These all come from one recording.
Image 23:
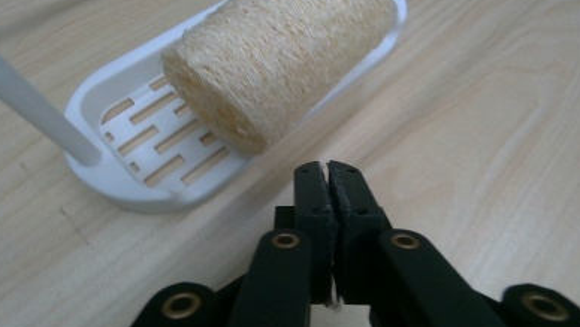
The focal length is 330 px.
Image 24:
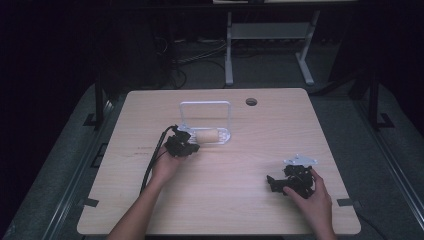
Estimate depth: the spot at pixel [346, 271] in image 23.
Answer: 7.7 centimetres
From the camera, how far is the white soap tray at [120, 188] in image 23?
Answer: 11.1 centimetres
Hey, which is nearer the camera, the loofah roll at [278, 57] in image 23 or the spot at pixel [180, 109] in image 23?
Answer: the loofah roll at [278, 57] in image 23
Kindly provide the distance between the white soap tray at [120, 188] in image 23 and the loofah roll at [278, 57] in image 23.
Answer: 6.9 centimetres
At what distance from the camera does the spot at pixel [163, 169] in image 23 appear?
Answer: 13.0 centimetres
